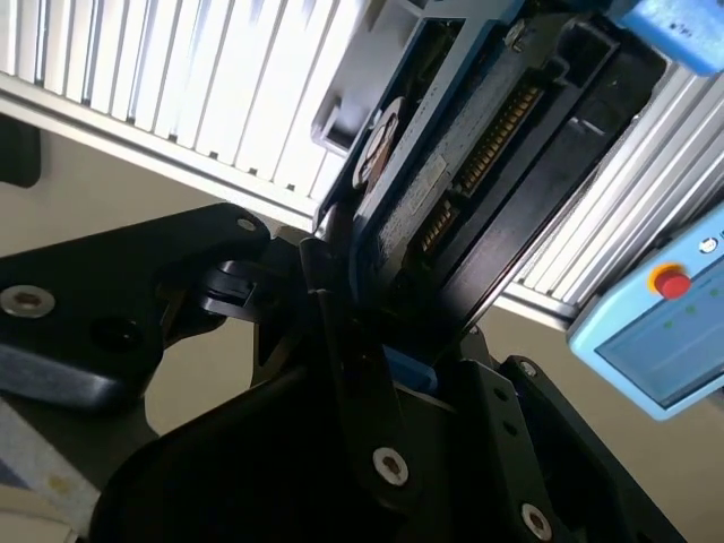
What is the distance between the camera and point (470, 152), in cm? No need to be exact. 10cm
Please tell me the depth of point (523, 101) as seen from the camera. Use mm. 93mm
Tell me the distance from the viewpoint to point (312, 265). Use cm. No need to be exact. 11cm
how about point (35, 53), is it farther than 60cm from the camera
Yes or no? no
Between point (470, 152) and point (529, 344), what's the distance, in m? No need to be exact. 1.60m
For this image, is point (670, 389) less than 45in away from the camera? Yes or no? yes
